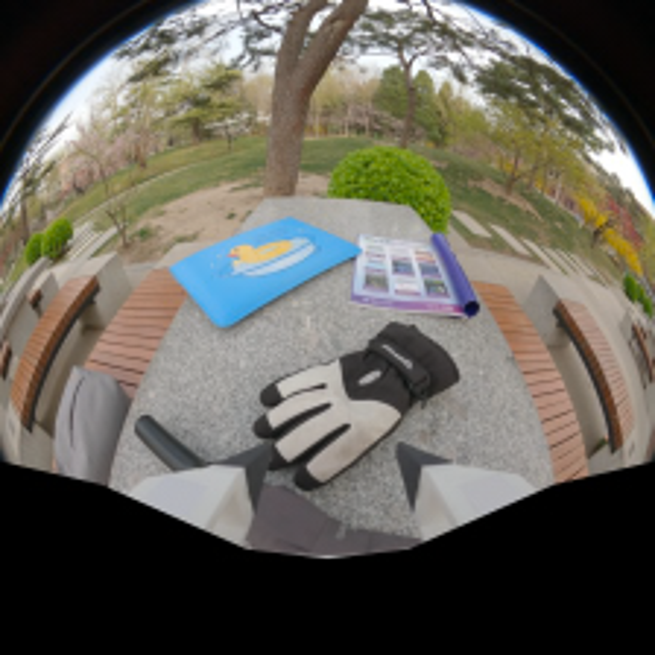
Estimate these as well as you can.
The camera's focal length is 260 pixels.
closer to viewer pixel (273, 331) vs pixel (296, 112):
Pixel (273, 331)
direct distance pixel (156, 326)–pixel (214, 293):
0.688 meters
viewer distance to pixel (217, 337):
0.356 meters
